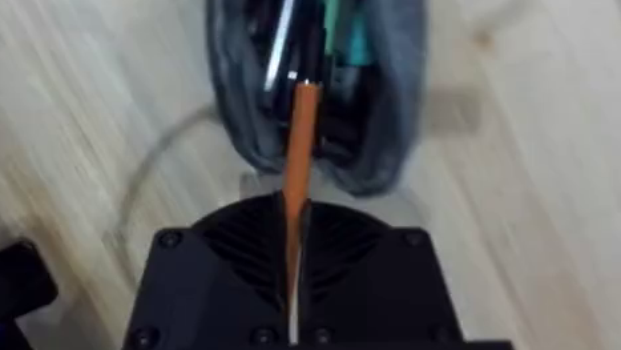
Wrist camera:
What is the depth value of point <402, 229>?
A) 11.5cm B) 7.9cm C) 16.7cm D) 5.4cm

C

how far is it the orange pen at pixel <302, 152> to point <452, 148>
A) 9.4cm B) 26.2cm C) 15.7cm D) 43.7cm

C

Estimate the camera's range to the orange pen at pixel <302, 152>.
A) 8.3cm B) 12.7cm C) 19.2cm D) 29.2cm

C

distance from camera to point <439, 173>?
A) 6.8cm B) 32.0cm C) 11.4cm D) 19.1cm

B

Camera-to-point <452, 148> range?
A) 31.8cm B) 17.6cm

A

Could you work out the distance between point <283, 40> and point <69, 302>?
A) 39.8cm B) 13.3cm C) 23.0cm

C

